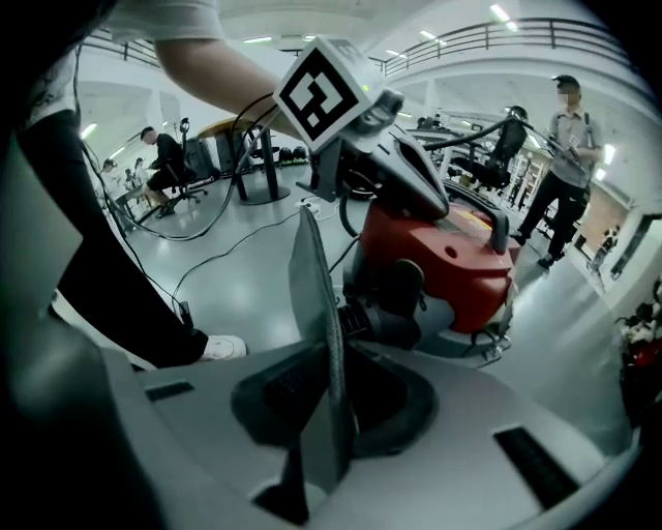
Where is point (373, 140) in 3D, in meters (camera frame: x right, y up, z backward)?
(0.034, 0.111, -0.117)

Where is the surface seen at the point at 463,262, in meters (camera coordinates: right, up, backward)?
(0.115, 0.000, -0.117)

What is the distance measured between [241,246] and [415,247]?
100.4 cm

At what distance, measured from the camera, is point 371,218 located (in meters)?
0.191

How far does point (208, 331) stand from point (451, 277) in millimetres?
753

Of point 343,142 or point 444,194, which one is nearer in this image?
point 343,142

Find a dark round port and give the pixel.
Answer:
(401, 294)

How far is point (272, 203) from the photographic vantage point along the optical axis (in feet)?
4.610

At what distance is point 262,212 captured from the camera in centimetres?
124.5

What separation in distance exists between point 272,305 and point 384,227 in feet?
1.858

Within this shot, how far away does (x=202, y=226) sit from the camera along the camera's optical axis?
1.120 metres

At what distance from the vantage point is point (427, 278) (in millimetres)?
137

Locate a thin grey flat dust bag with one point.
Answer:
(313, 301)

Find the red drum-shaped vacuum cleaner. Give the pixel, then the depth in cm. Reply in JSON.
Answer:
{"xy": [448, 259], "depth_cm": 11.9}

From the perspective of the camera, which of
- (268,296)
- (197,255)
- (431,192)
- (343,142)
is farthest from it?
(197,255)

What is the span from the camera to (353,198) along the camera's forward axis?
4.905ft

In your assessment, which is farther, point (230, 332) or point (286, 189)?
point (286, 189)

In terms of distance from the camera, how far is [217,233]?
1.007 metres

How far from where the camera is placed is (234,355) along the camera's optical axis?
38.9 centimetres

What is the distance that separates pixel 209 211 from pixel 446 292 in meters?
1.975
